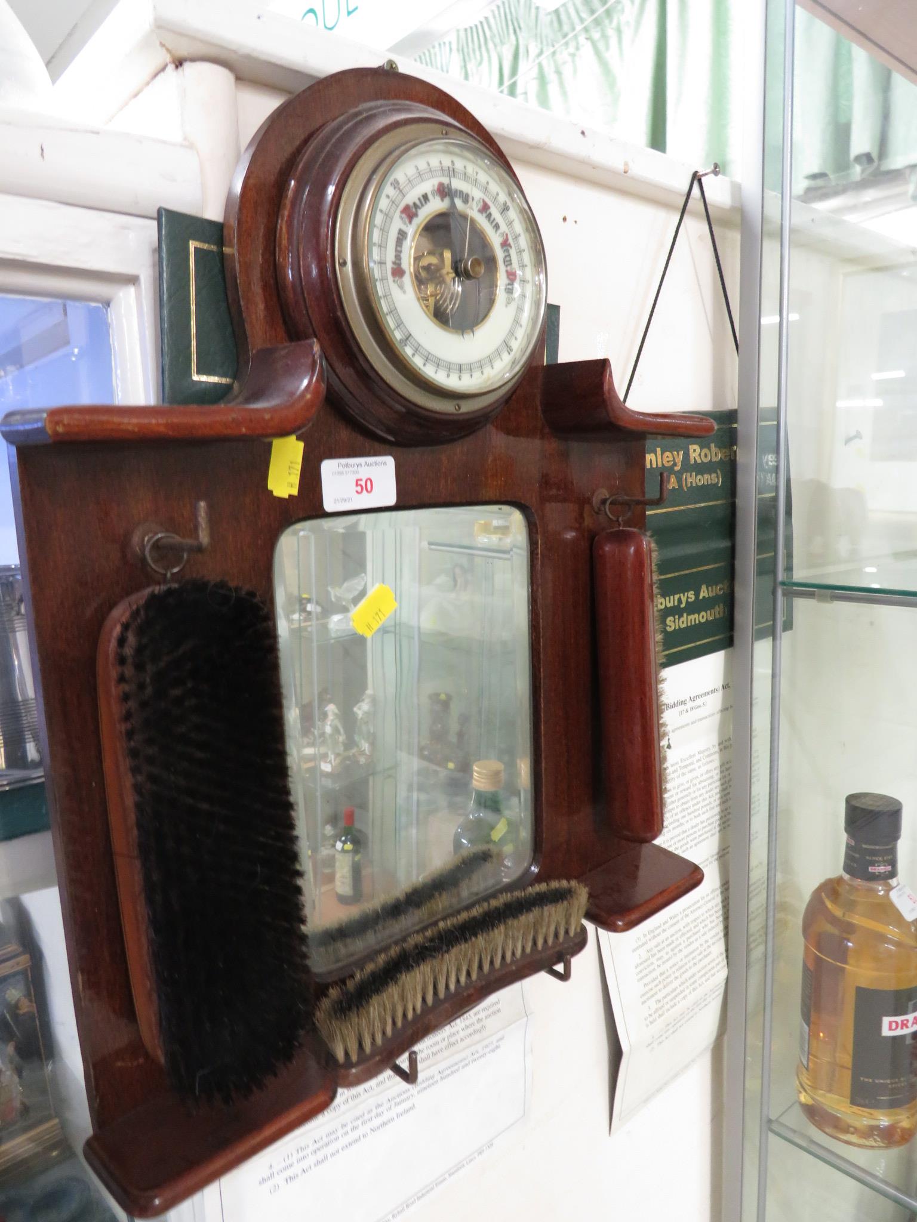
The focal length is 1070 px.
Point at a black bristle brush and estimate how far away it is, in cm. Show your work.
Position in the image: (205, 833)
Edges: (179, 584), (230, 1098)
Apparent size = √((230 - 179)² + (1098 - 584)²) = 517 px
Real size ≈ 16.3 cm
Depth = focal length · real size / apparent size = 1070 · 16.3 / 517 = 33.7 cm
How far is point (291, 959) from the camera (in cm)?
36.3
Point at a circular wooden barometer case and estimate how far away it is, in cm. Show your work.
Position in the image: (393, 255)
Edges: (312, 89), (477, 426)
Apparent size = √((477 - 312)² + (426 - 89)²) = 375 px
Real size ≈ 13.4 cm
Depth = focal length · real size / apparent size = 1070 · 13.4 / 375 = 38.2 cm
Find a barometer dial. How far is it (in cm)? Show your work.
Position in the image: (440, 268)
Edges: (411, 126), (470, 410)
Apparent size = √((470 - 411)² + (410 - 126)²) = 290 px
Real size ≈ 10.6 cm
Depth = focal length · real size / apparent size = 1070 · 10.6 / 290 = 39.1 cm
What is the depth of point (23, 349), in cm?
37.6
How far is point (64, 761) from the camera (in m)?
0.332
